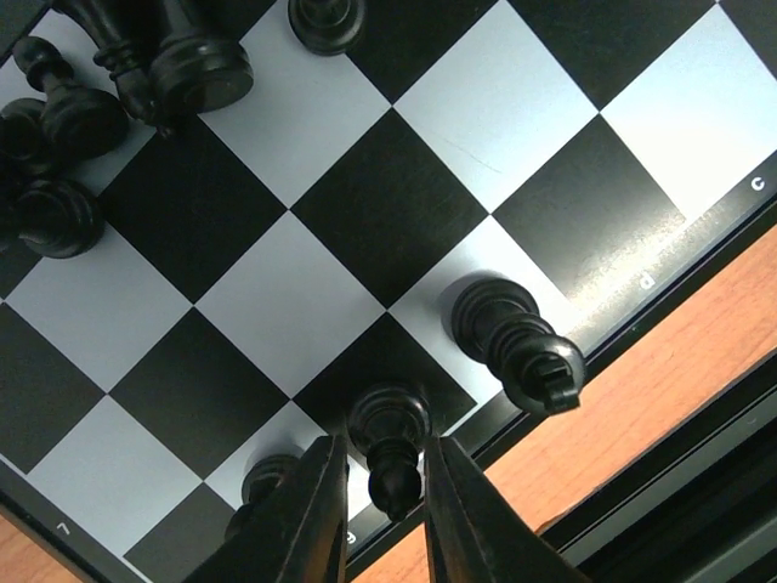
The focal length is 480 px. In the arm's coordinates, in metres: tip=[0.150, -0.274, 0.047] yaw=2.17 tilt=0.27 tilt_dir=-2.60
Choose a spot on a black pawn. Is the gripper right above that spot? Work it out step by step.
Black pawn: at (328, 24)
Spot straight below the gripper: (387, 464)
Offset right in the picture ≈ -0.010 m
Offset up in the picture ≈ 0.086 m
Picture right, in the arm's axes = (cos(yaw), sin(yaw)) = (cos(2.17), sin(2.17)) = (-0.564, 0.826)
Picture up, in the arm's axes = (-sin(yaw), cos(yaw)) = (-0.826, -0.564)
Move = offset right × picture right + offset up × picture up = -0.010 × (-0.564, 0.826) + 0.086 × (-0.826, -0.564) = (-0.065, -0.057) m
Goal = tip + move = (0.150, -0.274) + (-0.065, -0.057) = (0.085, -0.331) m
Distance to move = √((-0.065)² + (-0.057)²) = 0.086 m
Lined up (within 0.02 m)? 0.086 ≥ 0.02, so no
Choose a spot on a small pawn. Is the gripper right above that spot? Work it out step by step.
Small pawn: at (55, 215)
Spot straight below the gripper: (387, 464)
Offset right in the picture ≈ -0.067 m
Offset up in the picture ≈ 0.051 m
Picture right, in the arm's axes = (cos(yaw), sin(yaw)) = (cos(2.17), sin(2.17)) = (-0.564, 0.826)
Picture up, in the arm's axes = (-sin(yaw), cos(yaw)) = (-0.826, -0.564)
Move = offset right × picture right + offset up × picture up = -0.067 × (-0.564, 0.826) + 0.051 × (-0.826, -0.564) = (-0.004, -0.084) m
Goal = tip + move = (0.150, -0.274) + (-0.004, -0.084) = (0.146, -0.358) m
Distance to move = √((-0.004)² + (-0.084)²) = 0.084 m
Lined up (within 0.02 m)? 0.084 ≥ 0.02, so no
